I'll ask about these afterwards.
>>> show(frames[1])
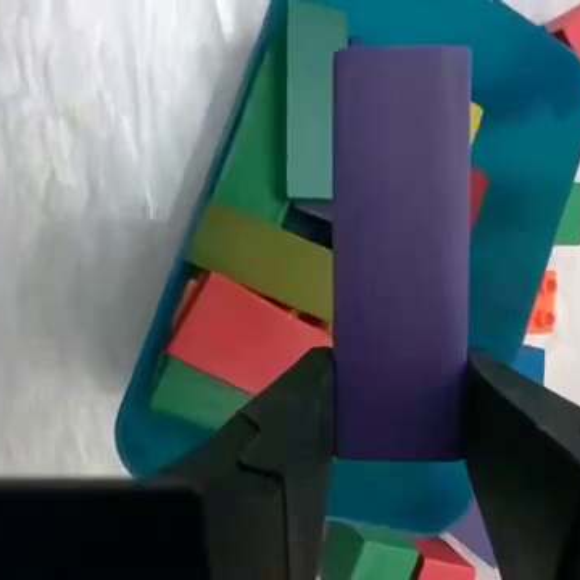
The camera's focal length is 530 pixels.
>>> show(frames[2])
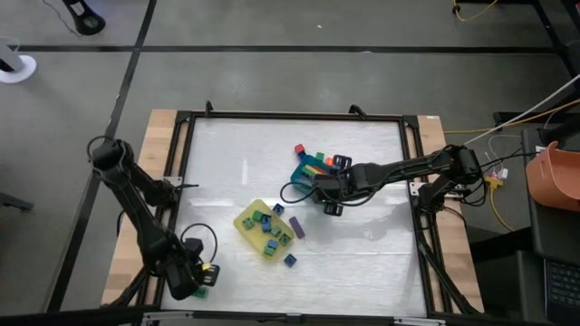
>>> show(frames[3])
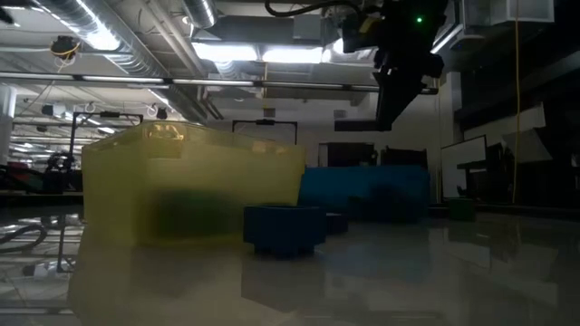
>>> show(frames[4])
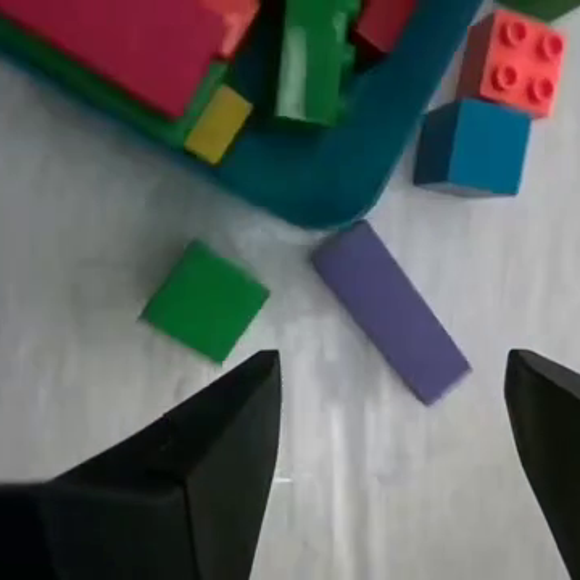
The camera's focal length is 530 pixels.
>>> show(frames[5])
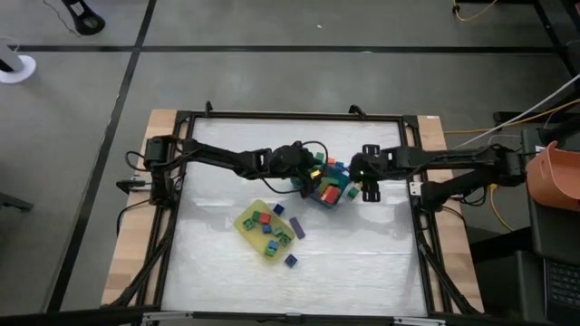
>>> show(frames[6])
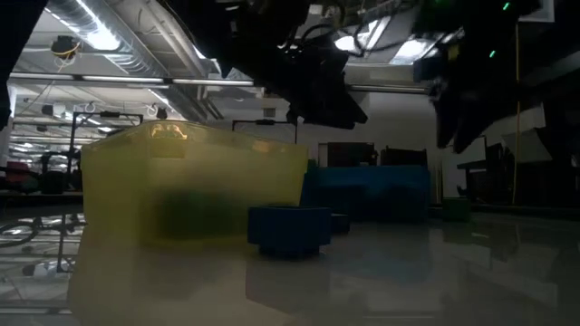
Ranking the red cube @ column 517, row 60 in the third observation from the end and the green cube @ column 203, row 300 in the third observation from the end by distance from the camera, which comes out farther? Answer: Comparing the red cube @ column 517, row 60 in the third observation from the end with the green cube @ column 203, row 300 in the third observation from the end, the object at greater depth is the red cube.
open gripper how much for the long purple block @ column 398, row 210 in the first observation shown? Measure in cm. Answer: The real width of the long purple block @ column 398, row 210 in the first observation shown is roughly 2.4 centimeters.
